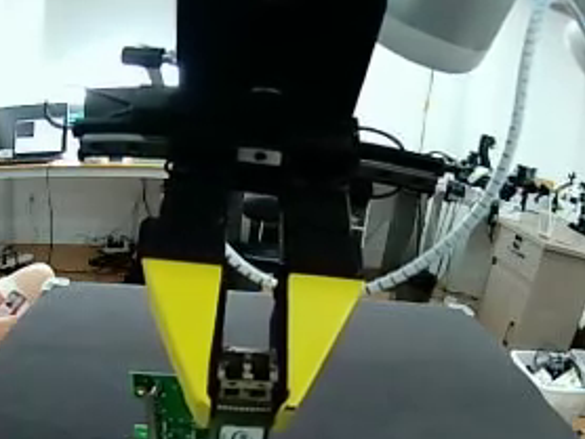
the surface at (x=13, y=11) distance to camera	2.557 m
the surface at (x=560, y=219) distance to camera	2.684 m
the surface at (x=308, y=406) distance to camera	0.410 m
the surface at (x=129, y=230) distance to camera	2.976 m
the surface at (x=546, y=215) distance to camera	1.980 m
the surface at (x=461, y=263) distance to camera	2.587 m
